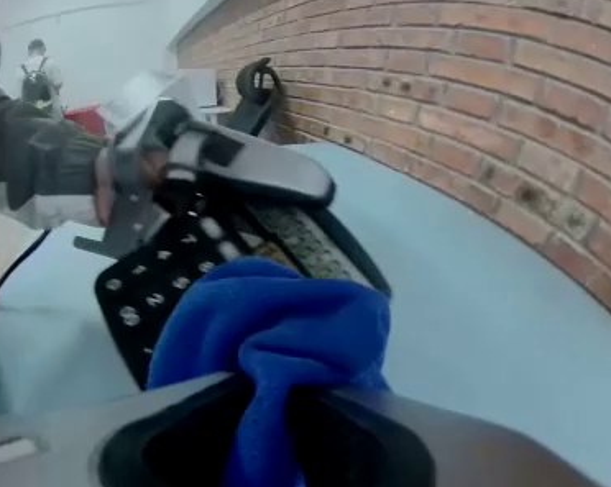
Looking at this photo, what's the depth of the point at column 230, row 27?
A) 661mm B) 2237mm C) 359mm D) 1216mm
D)
Say whether the point at column 480, row 100 sits closer to the lens than the point at column 421, row 350 does.
A) No B) Yes
A)
Which is closest to the camera between the point at column 229, row 107 and the point at column 234, row 227?
A) the point at column 229, row 107 B) the point at column 234, row 227
B)
Measure how far the point at column 480, row 100 and the point at column 229, row 107 are from each other.
A) 1531mm B) 787mm
A)
Please determine how far apart the point at column 230, row 27 and the point at column 421, row 350 are.
A) 1836mm B) 3647mm C) 924mm
A)
Is the distance from the camera to the point at column 350, row 176 smaller than the distance from the camera to the point at column 478, row 389?
A) Yes B) No
B)
